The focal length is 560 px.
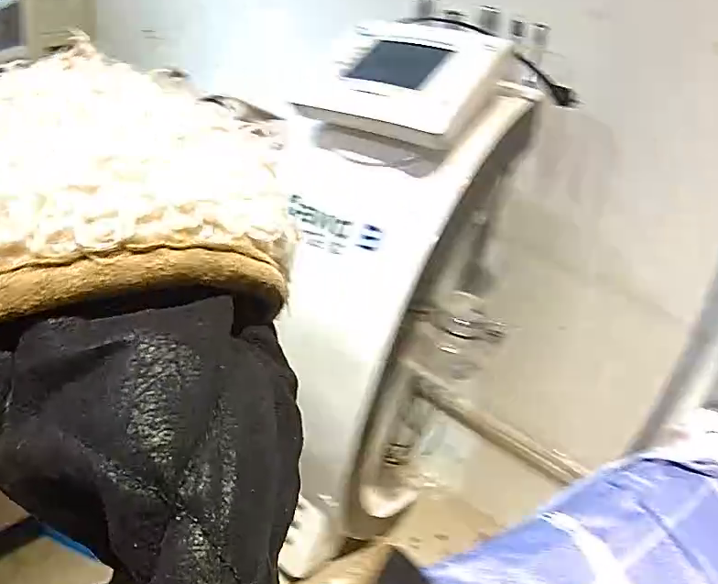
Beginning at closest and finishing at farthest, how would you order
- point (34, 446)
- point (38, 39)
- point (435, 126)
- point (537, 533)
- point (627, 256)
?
point (34, 446) → point (537, 533) → point (435, 126) → point (627, 256) → point (38, 39)

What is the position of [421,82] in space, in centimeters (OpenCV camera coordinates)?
(10.4, -30.7, 78.7)

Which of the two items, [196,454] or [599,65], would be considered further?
[599,65]

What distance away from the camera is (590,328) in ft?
3.554

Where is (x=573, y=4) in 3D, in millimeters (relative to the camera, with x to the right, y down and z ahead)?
(442, -566, 931)

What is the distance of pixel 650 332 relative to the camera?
993mm

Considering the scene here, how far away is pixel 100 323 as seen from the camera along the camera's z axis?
97mm

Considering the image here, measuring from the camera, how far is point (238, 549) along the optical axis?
0.276 ft

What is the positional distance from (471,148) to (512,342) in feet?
1.902

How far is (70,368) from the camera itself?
0.090 m

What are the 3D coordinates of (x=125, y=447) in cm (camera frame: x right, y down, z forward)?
(-3.9, 2.6, 8.5)

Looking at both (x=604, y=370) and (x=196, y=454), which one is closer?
(x=196, y=454)

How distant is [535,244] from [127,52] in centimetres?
159.2

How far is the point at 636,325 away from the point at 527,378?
0.291 meters

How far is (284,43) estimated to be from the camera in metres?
1.398

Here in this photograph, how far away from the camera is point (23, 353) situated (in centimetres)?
9.0

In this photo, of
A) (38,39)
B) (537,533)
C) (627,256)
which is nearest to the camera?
(537,533)

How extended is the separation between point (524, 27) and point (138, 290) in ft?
3.692

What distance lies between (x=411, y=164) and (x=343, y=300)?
21.7 centimetres

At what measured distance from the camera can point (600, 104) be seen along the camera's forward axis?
0.960m

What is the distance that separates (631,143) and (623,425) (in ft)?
1.816

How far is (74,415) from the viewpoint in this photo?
0.284ft

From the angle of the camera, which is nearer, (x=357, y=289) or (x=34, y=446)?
(x=34, y=446)
